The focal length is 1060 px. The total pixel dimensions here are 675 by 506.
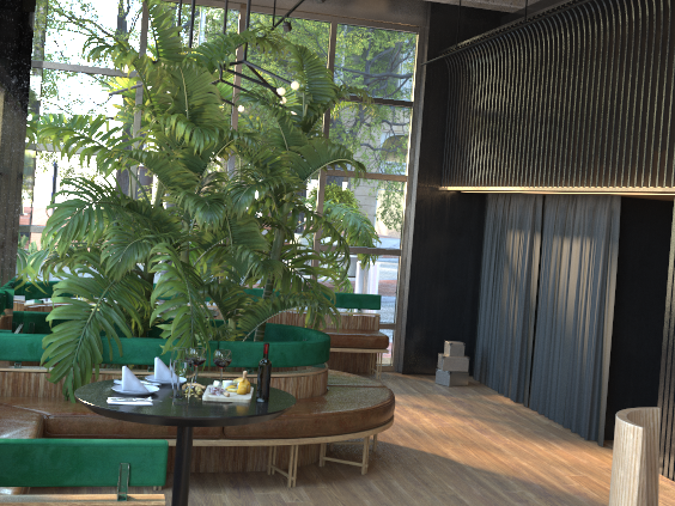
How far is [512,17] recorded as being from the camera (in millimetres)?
11162

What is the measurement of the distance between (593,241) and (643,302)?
660 mm

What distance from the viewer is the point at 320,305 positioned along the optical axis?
7.45m

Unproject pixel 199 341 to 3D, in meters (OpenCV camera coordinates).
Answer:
(-0.87, 0.56, 6.92)

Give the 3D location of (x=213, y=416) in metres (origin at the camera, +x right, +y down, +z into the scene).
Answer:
(-0.57, 0.76, 5.04)

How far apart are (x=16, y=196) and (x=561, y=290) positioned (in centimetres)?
480

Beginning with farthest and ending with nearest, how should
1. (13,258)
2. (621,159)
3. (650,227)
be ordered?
(650,227)
(621,159)
(13,258)

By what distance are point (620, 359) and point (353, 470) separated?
2.73 meters

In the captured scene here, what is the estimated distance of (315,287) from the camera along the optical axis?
27.6ft

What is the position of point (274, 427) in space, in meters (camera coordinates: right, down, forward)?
(-0.37, 1.06, 6.57)

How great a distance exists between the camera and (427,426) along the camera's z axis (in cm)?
884

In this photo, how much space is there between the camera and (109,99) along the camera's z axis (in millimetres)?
10954

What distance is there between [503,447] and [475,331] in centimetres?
356

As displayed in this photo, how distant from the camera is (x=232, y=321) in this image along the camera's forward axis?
7.58 metres

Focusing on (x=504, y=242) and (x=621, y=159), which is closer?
(x=621, y=159)

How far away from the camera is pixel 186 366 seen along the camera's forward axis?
526 cm

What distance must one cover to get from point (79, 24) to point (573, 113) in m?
5.28

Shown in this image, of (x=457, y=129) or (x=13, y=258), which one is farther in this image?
(x=457, y=129)

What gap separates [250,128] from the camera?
443 inches

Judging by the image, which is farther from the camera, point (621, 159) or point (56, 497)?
point (621, 159)

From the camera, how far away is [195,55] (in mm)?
8070

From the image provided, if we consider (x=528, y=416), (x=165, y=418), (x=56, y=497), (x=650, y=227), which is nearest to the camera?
(x=56, y=497)

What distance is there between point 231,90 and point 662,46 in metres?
5.40
